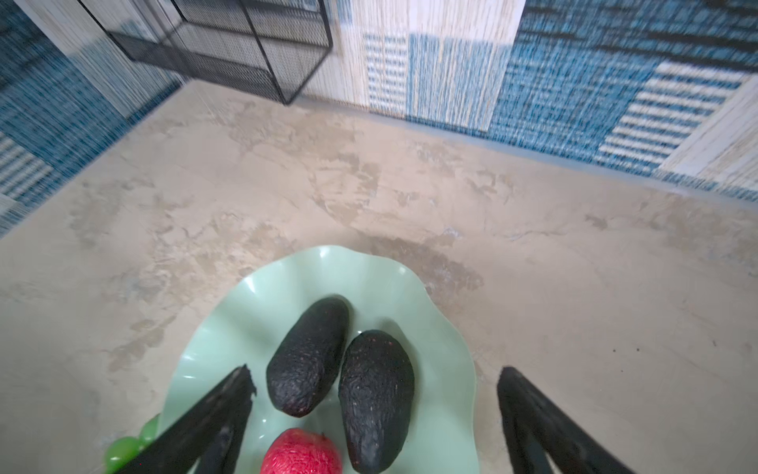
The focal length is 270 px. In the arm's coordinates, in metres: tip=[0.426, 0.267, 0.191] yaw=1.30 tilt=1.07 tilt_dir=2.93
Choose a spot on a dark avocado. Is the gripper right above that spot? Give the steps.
Dark avocado: at (377, 380)
Where the gripper would land: (390, 408)
Offset right in the picture ≈ -0.009 m
Offset up in the picture ≈ 0.017 m
Picture right, in the arm's axes = (cos(yaw), sin(yaw)) = (cos(1.30), sin(1.30)) = (0.267, 0.964)
Picture up, in the arm's axes = (-sin(yaw), cos(yaw)) = (-0.964, 0.267)
Move = offset right * picture right + offset up * picture up = -0.009 * (0.267, 0.964) + 0.017 * (-0.964, 0.267) = (-0.019, -0.004) m
Target = tip + move = (0.426, 0.267) + (-0.019, -0.004) = (0.407, 0.263) m
Length of the move = sqrt((-0.019)^2 + (-0.004)^2) = 0.019 m
Lined up (within 0.02 m)? 0.019 < 0.02, so yes
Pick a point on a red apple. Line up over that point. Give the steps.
Red apple: at (301, 453)
Where the gripper would land: (390, 408)
Offset right in the picture ≈ -0.062 m
Offset up in the picture ≈ -0.023 m
Picture right, in the arm's axes = (cos(yaw), sin(yaw)) = (cos(1.30), sin(1.30)) = (0.267, 0.964)
Picture up, in the arm's axes = (-sin(yaw), cos(yaw)) = (-0.964, 0.267)
Move = offset right * picture right + offset up * picture up = -0.062 * (0.267, 0.964) + (-0.023) * (-0.964, 0.267) = (0.006, -0.066) m
Target = tip + move = (0.426, 0.267) + (0.006, -0.066) = (0.432, 0.201) m
Length of the move = sqrt(0.006^2 + (-0.066)^2) = 0.066 m
Already lined up (within 0.02 m)? 0.066 >= 0.02, so no
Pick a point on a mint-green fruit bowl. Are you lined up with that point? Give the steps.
Mint-green fruit bowl: at (241, 334)
Where the gripper would land: (390, 408)
Offset right in the picture ≈ -0.134 m
Offset up in the picture ≈ 0.056 m
Picture right, in the arm's axes = (cos(yaw), sin(yaw)) = (cos(1.30), sin(1.30)) = (0.267, 0.964)
Picture up, in the arm's axes = (-sin(yaw), cos(yaw)) = (-0.964, 0.267)
Move = offset right * picture right + offset up * picture up = -0.134 * (0.267, 0.964) + 0.056 * (-0.964, 0.267) = (-0.090, -0.114) m
Target = tip + move = (0.426, 0.267) + (-0.090, -0.114) = (0.336, 0.153) m
Length of the move = sqrt((-0.090)^2 + (-0.114)^2) = 0.145 m
Lined up (within 0.02 m)? 0.145 >= 0.02, so no
